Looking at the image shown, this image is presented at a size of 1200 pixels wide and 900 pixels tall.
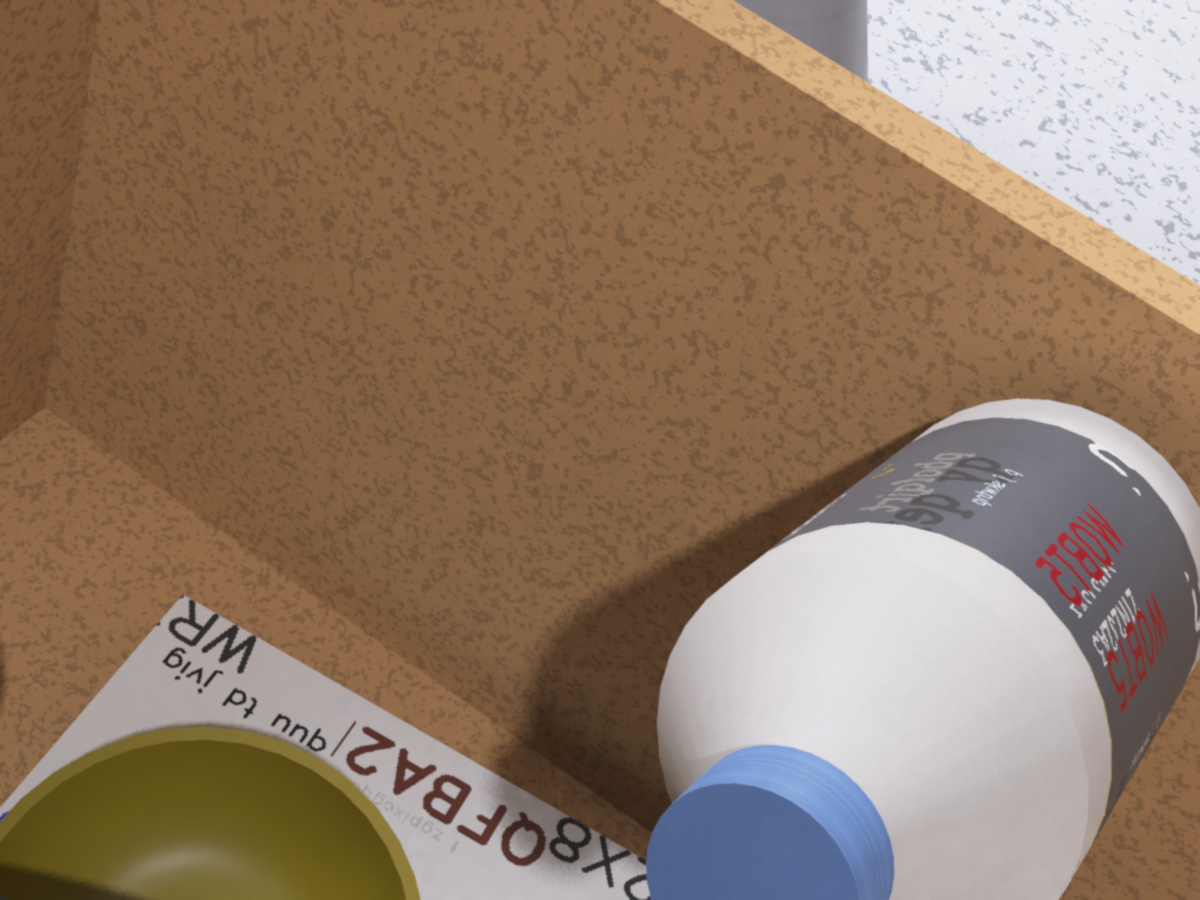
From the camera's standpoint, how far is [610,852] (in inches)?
19.26

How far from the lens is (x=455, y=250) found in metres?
0.434

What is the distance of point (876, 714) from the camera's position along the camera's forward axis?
10.42 inches

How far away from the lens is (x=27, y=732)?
477 mm

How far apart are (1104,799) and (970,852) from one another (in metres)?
0.030

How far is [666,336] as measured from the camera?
416 mm

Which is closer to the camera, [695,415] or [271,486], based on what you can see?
[695,415]

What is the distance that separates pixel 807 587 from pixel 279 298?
0.226 meters

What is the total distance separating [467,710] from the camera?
0.520 meters

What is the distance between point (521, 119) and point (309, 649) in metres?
0.176

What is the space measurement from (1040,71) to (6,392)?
48.0 cm

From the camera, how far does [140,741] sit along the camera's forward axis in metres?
0.425

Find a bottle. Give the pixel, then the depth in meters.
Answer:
(934, 672), 0.268 meters

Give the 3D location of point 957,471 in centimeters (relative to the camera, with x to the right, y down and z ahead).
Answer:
(5.8, 0.3, 31.8)

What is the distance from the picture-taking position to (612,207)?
1.327 ft

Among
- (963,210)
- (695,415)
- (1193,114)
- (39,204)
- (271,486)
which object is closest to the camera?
(963,210)

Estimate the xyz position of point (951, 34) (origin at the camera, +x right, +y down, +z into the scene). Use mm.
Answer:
(147, -174, 824)

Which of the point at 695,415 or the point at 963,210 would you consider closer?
the point at 963,210
